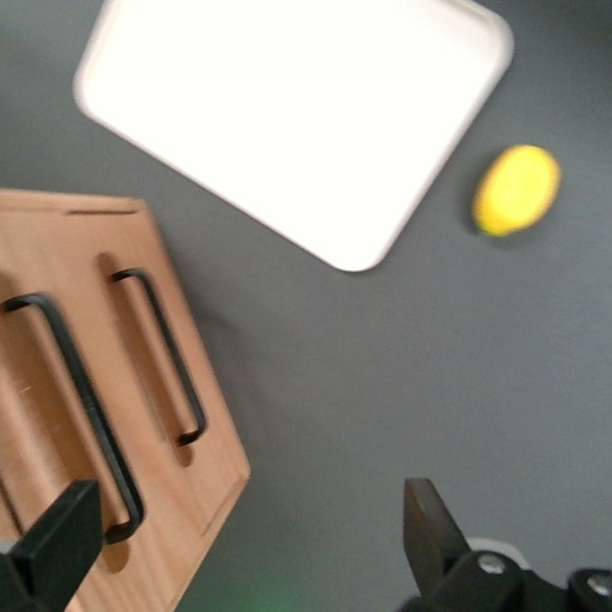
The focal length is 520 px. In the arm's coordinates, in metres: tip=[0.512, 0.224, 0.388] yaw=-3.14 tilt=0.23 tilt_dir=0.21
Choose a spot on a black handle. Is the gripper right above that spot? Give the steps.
Black handle: at (119, 532)
Going straight down, the gripper lands at: (358, 293)
Offset right in the image ≈ -0.128 m
Offset up in the image ≈ -0.116 m
Image right, in the arm's axes = (cos(yaw), sin(yaw)) = (cos(-3.14), sin(-3.14)) = (-1.000, -0.002)
Image up, in the arm's axes = (-sin(yaw), cos(yaw)) = (0.002, -1.000)
Move = offset right × image right + offset up × image up = -0.128 × (-1.000, -0.002) + (-0.116) × (0.002, -1.000) = (0.128, 0.116) m
Goal = tip + move = (0.512, 0.224) + (0.128, 0.116) = (0.640, 0.340) m
Length of the move = √(0.128² + 0.116²) = 0.173 m
Lined up (within 0.02 m)? 0.173 ≥ 0.02, so no
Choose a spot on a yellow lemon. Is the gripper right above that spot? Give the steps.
Yellow lemon: at (518, 189)
Going straight down, the gripper lands at: (358, 293)
Offset right in the image ≈ 0.144 m
Offset up in the image ≈ 0.101 m
Image right, in the arm's axes = (cos(yaw), sin(yaw)) = (cos(-3.14), sin(-3.14)) = (-1.000, -0.002)
Image up, in the arm's axes = (-sin(yaw), cos(yaw)) = (0.002, -1.000)
Move = offset right × image right + offset up × image up = 0.144 × (-1.000, -0.002) + 0.101 × (0.002, -1.000) = (-0.144, -0.101) m
Goal = tip + move = (0.512, 0.224) + (-0.144, -0.101) = (0.368, 0.123) m
Length of the move = √((-0.144)² + (-0.101)²) = 0.176 m
Lined up (within 0.02 m)? 0.176 ≥ 0.02, so no
